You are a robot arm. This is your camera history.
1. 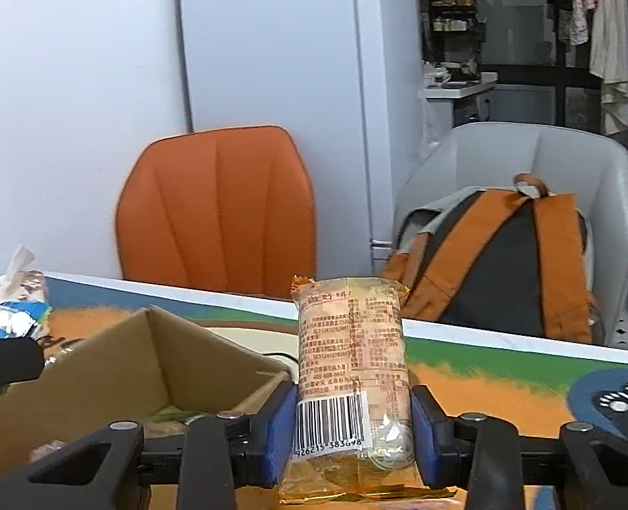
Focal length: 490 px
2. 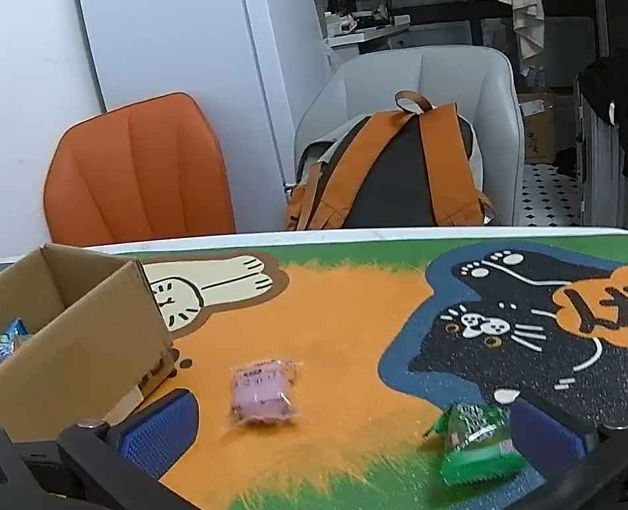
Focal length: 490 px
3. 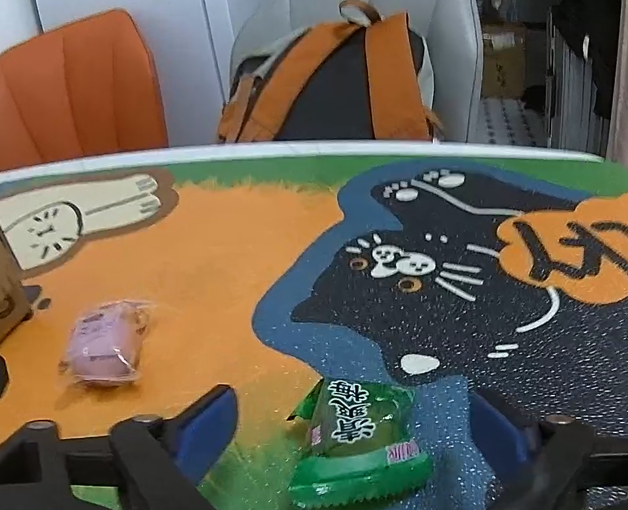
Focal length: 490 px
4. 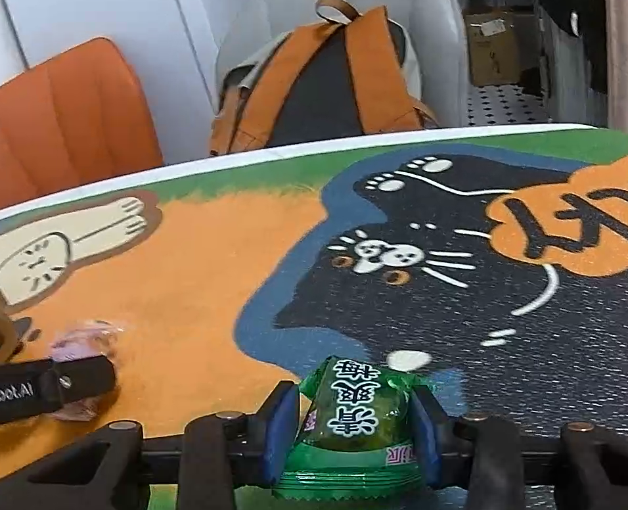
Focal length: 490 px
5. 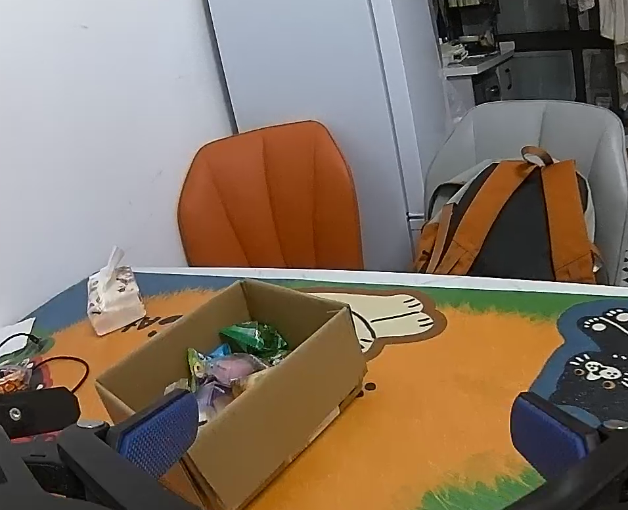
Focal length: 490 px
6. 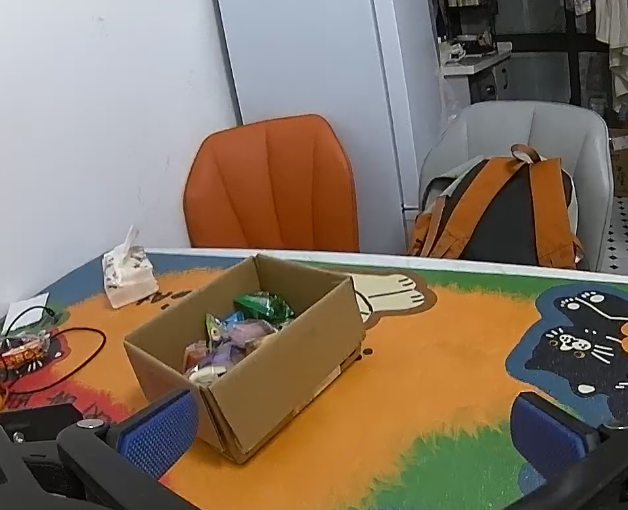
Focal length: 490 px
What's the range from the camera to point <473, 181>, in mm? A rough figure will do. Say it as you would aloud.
nine hundred ninety-eight millimetres
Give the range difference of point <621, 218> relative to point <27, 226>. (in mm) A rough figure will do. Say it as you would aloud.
one thousand three hundred seventy-two millimetres
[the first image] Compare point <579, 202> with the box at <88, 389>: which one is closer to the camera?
the box at <88, 389>
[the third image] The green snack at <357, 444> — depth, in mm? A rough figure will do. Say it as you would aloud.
one hundred fifty-two millimetres
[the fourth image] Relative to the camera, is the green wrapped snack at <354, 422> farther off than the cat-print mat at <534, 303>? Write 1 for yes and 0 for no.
0
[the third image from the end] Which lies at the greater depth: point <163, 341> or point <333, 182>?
point <333, 182>
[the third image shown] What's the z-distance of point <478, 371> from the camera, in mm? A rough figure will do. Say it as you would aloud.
two hundred seven millimetres
